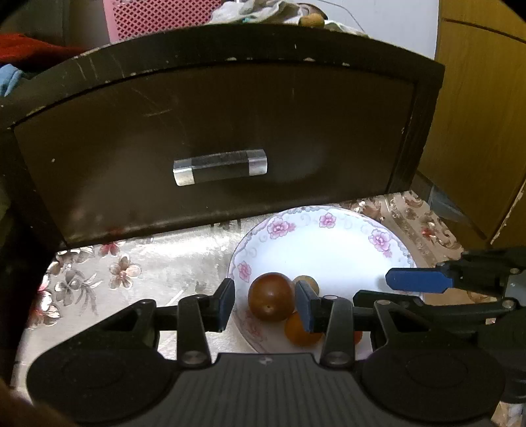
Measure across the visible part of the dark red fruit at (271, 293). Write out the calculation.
True span ≈ 4.1 cm
Endpoints: (271, 272), (271, 322)
Span in pixels = 322 − 272 = 50 px
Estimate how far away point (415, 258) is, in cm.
25.3
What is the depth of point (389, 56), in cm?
18.2
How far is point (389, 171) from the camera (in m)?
0.29
